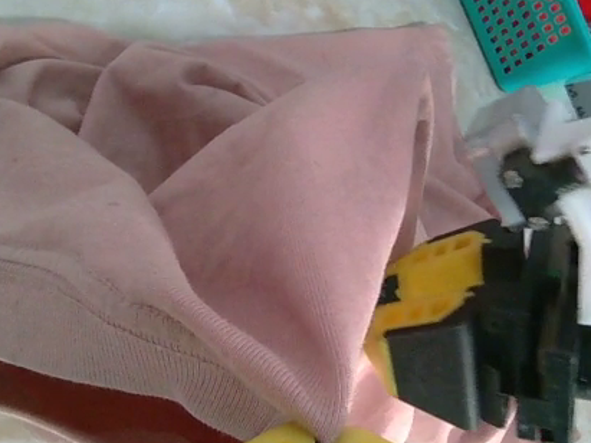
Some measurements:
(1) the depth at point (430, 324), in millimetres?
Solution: Estimated at 215 millimetres.
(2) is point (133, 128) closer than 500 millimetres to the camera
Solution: yes
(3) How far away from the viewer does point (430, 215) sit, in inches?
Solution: 16.2 inches.
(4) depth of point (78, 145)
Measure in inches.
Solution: Close to 8.9 inches.
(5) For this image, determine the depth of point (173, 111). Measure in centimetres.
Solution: Point (173, 111) sits about 29.5 centimetres away.
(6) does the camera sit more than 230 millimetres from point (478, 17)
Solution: yes
